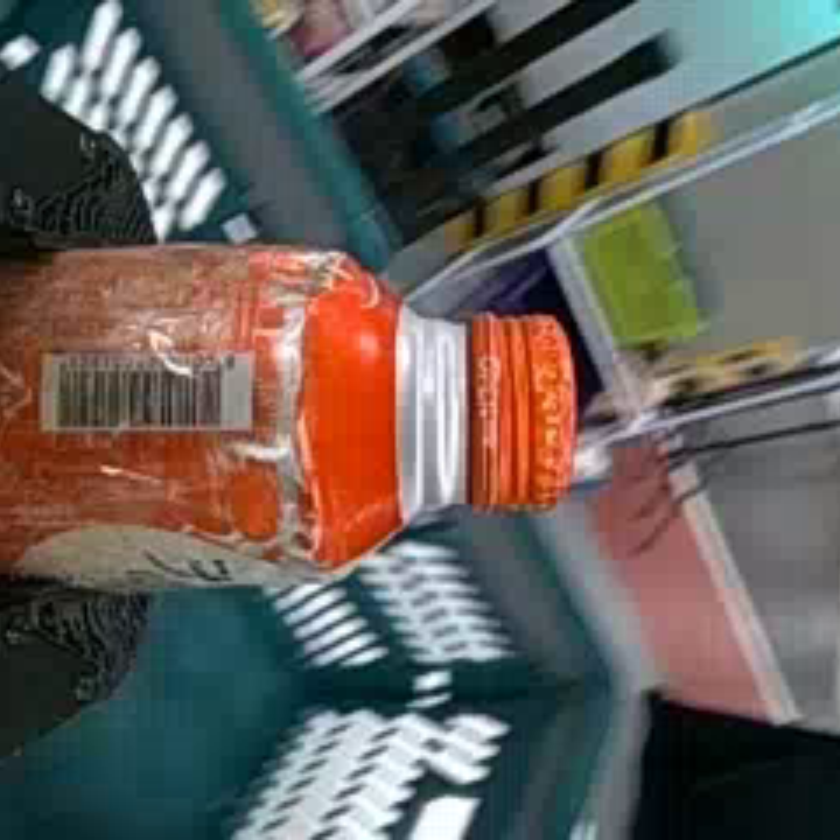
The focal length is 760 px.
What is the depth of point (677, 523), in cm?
312.4
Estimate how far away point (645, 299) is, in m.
1.80
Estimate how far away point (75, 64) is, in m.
0.34
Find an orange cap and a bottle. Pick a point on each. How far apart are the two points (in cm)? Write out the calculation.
Orange cap: pixel (519, 460), depth ≈ 14.4 cm
Bottle: pixel (134, 418), depth ≈ 12.9 cm
Offset in the image plane ≈ 6.8 cm
Depth offset = 14.4 - 12.9 = 1.5 cm
Straight-line distance = √(offset in the image plane² + depth offset²) = √(6.8² + 1.5²) = 7.0 cm
